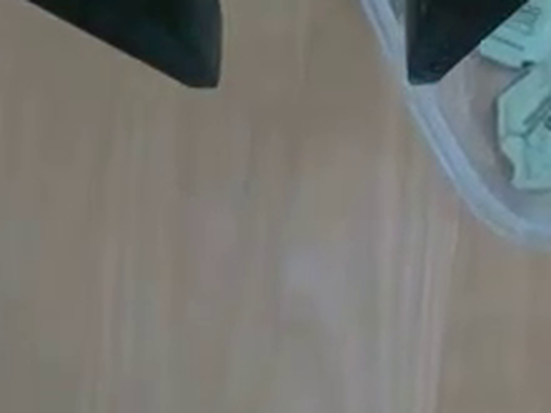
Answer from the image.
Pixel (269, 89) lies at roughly 21.4 centimetres from the camera.
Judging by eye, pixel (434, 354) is 21.7 centimetres from the camera.
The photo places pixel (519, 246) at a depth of 21.6 centimetres.
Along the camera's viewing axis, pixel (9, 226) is 21.4 centimetres out.
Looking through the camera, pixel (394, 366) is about 21.7 centimetres away.
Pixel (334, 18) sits 21.4 centimetres from the camera.
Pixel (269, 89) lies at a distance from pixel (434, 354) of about 8.4 centimetres.
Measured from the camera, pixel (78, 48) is 21.3 centimetres away.
